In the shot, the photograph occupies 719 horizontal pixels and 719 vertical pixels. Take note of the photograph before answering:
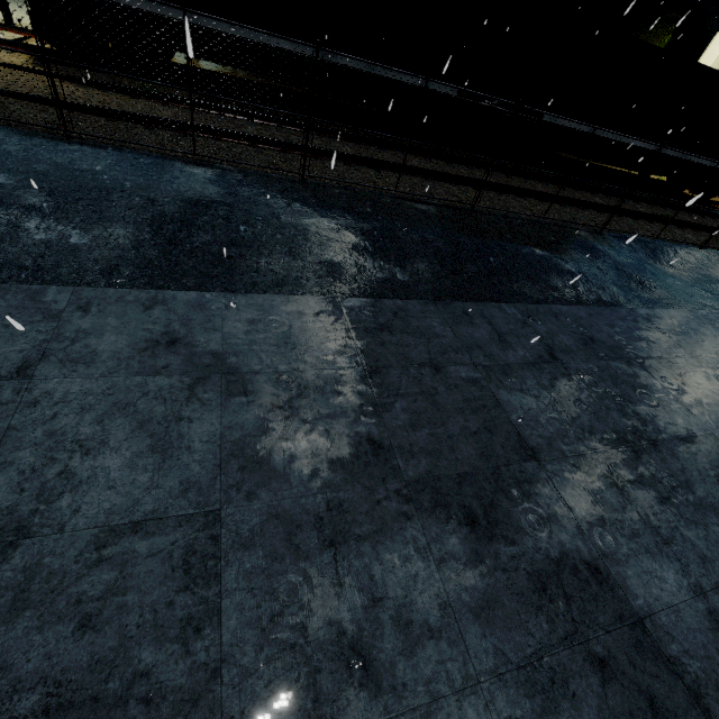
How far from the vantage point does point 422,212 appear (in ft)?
25.9

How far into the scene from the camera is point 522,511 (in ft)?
9.64

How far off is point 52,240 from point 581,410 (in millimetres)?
6798

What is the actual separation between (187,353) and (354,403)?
1619 mm

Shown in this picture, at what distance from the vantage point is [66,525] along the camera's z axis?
216 centimetres

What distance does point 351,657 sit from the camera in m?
2.02

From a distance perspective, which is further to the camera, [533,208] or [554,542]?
[533,208]

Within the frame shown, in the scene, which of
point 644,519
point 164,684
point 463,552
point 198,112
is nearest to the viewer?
point 164,684

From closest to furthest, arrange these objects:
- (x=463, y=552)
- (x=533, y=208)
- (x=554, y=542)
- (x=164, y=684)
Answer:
1. (x=164, y=684)
2. (x=463, y=552)
3. (x=554, y=542)
4. (x=533, y=208)

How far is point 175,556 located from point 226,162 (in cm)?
734

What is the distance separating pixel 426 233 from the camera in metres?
7.16

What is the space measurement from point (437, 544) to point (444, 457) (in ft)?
2.46

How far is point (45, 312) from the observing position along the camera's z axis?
10.8 ft

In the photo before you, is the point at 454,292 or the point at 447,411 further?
the point at 454,292

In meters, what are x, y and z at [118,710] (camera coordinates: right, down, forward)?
(-1.13, 1.65, 1.69)

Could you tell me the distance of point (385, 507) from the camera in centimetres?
270

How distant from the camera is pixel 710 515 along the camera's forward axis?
337 cm

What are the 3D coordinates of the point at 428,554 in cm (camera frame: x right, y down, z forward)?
(48, 137, 252)

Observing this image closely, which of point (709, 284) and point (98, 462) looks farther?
point (709, 284)

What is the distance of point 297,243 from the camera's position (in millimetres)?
5887

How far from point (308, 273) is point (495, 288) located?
11.6 feet

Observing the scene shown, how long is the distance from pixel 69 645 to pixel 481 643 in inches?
89.2

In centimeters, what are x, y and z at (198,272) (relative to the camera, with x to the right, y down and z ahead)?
(-224, -121, 500)
